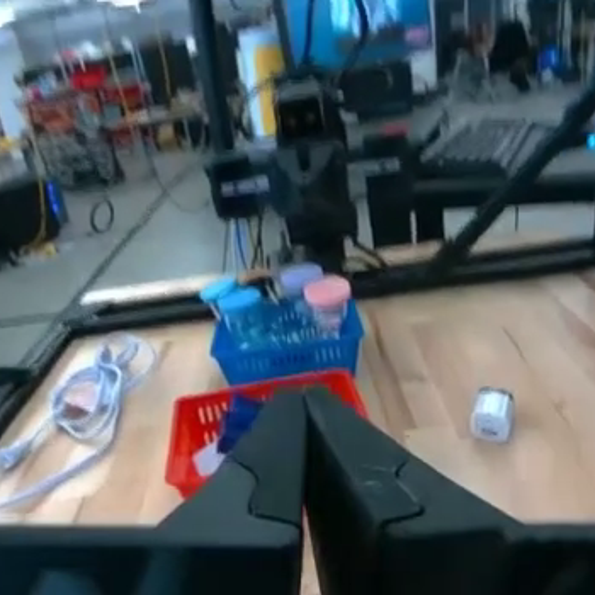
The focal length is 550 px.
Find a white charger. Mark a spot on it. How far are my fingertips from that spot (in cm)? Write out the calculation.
Where the fingertips would meet: at (302, 407), depth ≈ 11.0 cm
White charger: at (493, 405), depth ≈ 43.6 cm
Ahead = object depth - fingertip depth = 43.6 - 11.0 = 32.6 cm
Right of the fingertips ≈ 18.2 cm
Down from the fingertips ≈ 5.6 cm
Distance = √(ahead² + right² + down²) = √(32.6² + 18.2² + 5.6²) = 37.8 cm
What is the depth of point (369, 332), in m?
0.639
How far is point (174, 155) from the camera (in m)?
4.888
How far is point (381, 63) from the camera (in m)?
1.187
